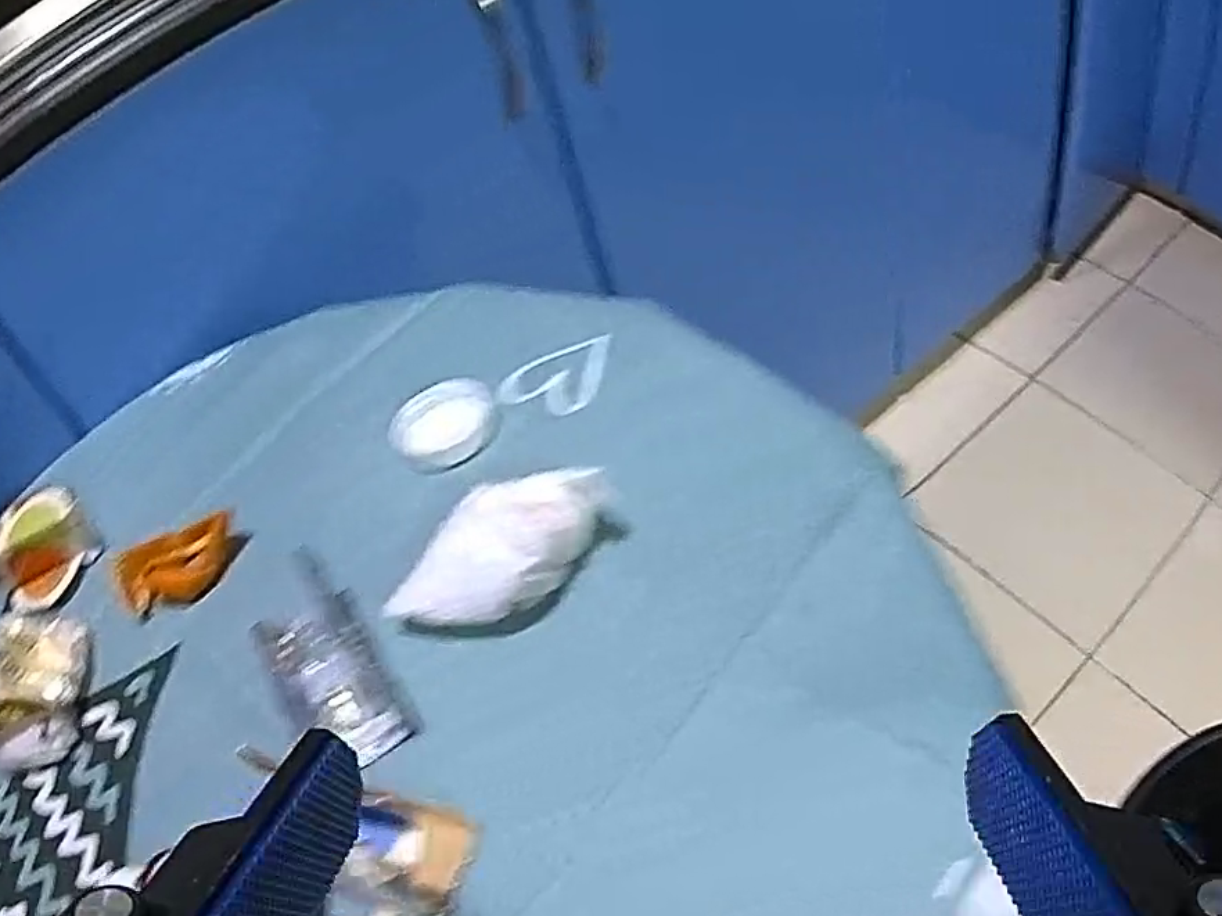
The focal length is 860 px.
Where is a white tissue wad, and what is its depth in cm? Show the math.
Position in the image: (506, 548)
Edges: (449, 513), (558, 588)
Size in the image = sqrt((558 - 449)**2 + (588 - 513)**2) = 132 px
Actual size ~ 4.5 cm
Depth = focal length * actual size / size in the image = 860 * 4.5 / 132 = 29.3 cm
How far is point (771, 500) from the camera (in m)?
0.299
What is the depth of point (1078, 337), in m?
1.112
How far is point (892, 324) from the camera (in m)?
0.969
